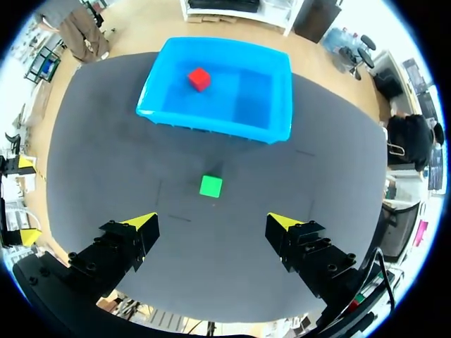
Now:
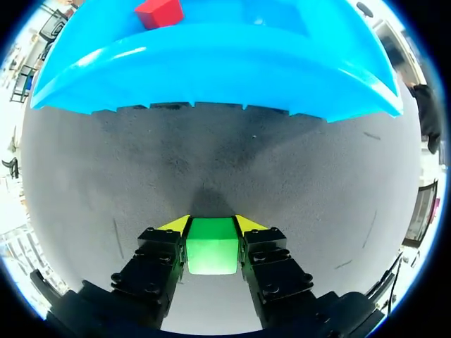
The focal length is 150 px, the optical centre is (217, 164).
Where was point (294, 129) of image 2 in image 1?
[250, 146]
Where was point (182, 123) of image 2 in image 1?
[204, 138]
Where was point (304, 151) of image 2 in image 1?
[254, 156]
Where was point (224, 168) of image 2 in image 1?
[219, 158]
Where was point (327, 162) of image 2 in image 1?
[266, 162]
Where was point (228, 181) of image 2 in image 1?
[220, 163]
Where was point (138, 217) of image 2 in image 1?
[176, 177]
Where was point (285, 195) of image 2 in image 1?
[244, 173]
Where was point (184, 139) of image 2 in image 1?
[205, 145]
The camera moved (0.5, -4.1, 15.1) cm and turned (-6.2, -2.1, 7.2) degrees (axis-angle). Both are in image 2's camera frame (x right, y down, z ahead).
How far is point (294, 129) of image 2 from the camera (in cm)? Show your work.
Same point in image 1: (250, 146)
Lens distortion: too large to triangulate
Depth by eye ≈ 9.6 cm
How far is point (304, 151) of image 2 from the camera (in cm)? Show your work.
Same point in image 1: (254, 156)
Lens distortion: too large to triangulate
Depth by eye ≈ 9.7 cm
